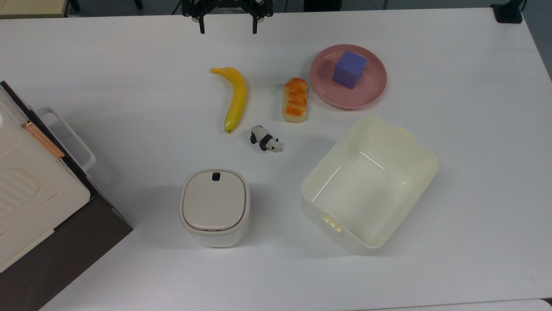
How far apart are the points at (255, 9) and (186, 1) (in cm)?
11.3
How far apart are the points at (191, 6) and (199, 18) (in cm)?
2.2
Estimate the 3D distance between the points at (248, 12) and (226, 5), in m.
0.037
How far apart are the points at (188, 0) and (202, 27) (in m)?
0.064
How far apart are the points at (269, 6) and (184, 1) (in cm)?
13.7
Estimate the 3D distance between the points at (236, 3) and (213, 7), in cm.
4.0
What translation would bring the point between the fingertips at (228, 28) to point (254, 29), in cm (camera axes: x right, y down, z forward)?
4.7, 0.4, -0.9
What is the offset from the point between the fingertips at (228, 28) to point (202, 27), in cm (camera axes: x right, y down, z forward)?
-4.2, 0.6, -2.4
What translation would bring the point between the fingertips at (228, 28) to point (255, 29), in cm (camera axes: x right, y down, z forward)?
4.9, 0.4, -0.8
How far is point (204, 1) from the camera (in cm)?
62.8
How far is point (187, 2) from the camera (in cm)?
61.3
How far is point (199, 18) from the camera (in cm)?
65.0
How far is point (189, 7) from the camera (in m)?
0.622
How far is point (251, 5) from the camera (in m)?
0.633
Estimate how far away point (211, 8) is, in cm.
62.2
